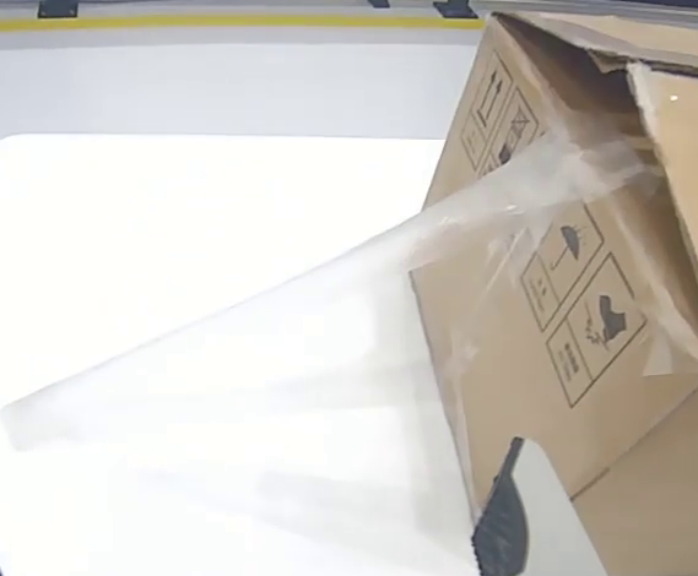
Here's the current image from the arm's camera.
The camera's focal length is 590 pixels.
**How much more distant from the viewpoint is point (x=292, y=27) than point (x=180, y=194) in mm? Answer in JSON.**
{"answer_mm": 1813}

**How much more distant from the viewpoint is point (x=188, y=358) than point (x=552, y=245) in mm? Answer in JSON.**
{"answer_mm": 84}

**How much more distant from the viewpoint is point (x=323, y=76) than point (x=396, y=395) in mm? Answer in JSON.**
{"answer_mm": 1710}

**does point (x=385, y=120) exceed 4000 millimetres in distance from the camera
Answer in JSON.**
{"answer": false}

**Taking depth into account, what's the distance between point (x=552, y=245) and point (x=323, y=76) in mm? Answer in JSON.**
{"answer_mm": 1927}

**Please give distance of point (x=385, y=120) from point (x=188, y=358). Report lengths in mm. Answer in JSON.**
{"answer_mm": 1688}

